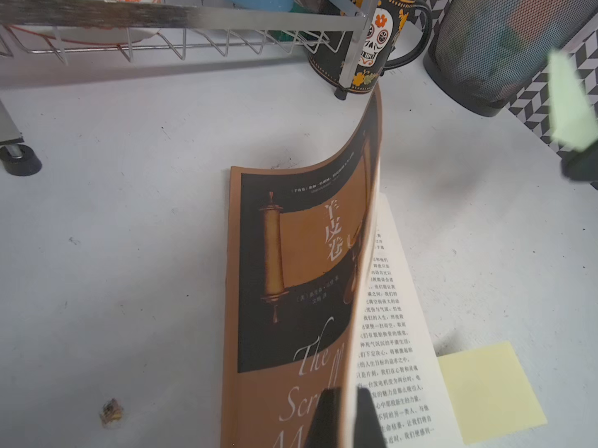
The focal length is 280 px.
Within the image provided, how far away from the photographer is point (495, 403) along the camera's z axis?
0.200 meters

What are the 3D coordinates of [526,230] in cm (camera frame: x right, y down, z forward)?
(29.5, 0.8, 34.2)

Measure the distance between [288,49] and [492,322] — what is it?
38.2 centimetres

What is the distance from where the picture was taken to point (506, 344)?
23.3 centimetres

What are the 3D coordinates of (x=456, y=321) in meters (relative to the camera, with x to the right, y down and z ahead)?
(0.137, 0.079, 0.231)

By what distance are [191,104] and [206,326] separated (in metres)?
0.194

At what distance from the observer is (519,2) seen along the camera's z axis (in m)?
0.379

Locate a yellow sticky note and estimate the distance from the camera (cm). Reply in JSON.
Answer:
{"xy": [487, 395], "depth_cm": 20.2}

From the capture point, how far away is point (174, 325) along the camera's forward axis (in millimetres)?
167

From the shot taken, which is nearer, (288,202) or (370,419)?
(370,419)

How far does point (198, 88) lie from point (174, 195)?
0.127 metres

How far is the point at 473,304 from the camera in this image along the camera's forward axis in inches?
9.71

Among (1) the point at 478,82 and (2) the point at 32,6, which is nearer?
(2) the point at 32,6

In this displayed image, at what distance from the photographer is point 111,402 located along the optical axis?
5.56 inches

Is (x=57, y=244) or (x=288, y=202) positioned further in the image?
(x=288, y=202)

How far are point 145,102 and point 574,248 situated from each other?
0.537 meters

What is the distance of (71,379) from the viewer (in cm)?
14.2

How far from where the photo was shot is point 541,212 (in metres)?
0.379
